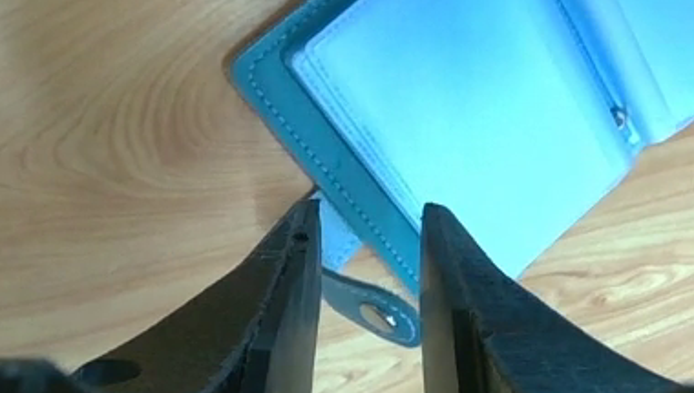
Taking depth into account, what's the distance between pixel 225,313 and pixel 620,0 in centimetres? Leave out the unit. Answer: 15.4
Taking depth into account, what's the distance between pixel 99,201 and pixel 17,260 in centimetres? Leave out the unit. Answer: 2.2
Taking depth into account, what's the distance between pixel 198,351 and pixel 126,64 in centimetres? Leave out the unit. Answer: 10.8
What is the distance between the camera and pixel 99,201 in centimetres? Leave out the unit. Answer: 18.4
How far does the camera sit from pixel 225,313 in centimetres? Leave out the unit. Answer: 9.2
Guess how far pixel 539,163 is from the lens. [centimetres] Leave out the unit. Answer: 21.4
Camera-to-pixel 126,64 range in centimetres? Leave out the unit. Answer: 17.4
